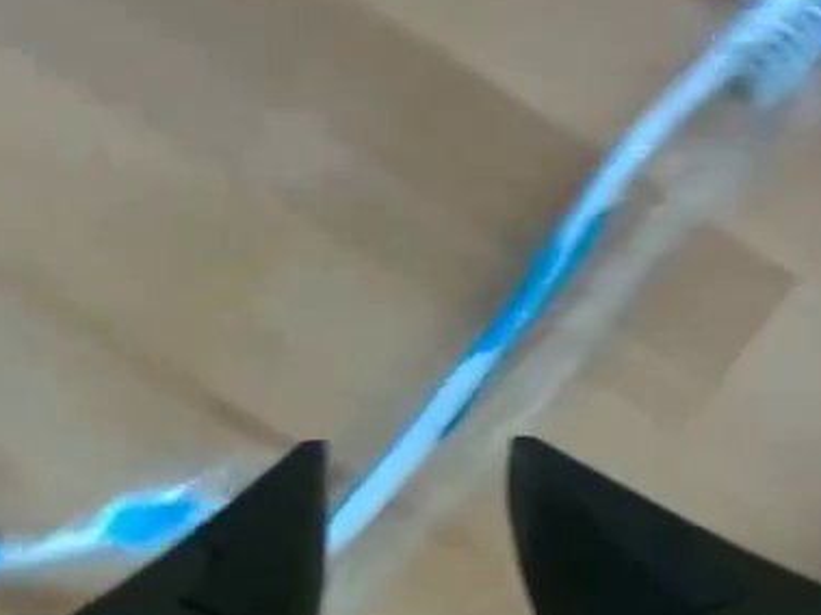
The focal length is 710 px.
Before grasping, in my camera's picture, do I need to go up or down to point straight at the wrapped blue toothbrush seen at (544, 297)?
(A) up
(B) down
A
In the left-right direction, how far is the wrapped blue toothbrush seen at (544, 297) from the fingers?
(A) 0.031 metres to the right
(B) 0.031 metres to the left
A
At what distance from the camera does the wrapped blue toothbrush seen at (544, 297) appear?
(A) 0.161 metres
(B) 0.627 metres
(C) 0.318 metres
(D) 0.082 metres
A
